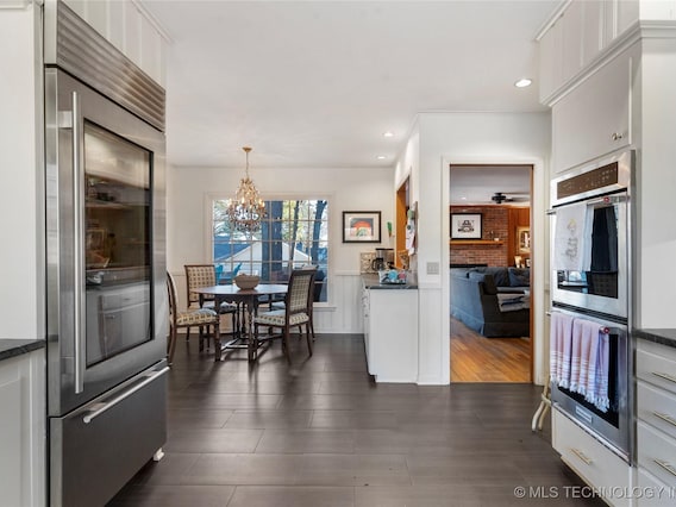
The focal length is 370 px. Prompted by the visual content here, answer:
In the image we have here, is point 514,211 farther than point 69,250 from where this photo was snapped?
Yes

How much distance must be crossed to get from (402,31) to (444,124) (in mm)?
1486

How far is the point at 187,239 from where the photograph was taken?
6000mm

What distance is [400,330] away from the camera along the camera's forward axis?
367 centimetres

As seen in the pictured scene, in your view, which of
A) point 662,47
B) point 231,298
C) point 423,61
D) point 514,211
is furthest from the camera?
point 514,211

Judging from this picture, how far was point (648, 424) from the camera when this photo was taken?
146 centimetres

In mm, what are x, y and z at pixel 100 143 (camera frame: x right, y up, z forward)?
(-1065, 495, 1724)

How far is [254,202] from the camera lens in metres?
4.89

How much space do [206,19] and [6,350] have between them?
193 cm

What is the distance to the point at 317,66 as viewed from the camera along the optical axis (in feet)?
8.87

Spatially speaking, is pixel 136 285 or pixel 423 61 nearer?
pixel 136 285

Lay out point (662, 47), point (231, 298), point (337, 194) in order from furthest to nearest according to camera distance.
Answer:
point (337, 194)
point (231, 298)
point (662, 47)

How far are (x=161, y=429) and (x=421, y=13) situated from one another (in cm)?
284

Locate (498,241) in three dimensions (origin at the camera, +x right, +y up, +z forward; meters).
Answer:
(4.16, 0.32, 9.57)

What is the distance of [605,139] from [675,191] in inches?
14.8

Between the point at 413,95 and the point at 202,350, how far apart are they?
3.90 m

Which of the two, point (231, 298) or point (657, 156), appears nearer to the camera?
point (657, 156)

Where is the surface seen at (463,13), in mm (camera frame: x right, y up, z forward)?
(713, 1357, 2095)

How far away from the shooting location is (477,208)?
969cm

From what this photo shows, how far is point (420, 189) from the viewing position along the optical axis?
3.62 meters

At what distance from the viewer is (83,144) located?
62.8 inches

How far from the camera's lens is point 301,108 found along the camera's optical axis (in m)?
3.53

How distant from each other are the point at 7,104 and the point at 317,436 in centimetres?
238
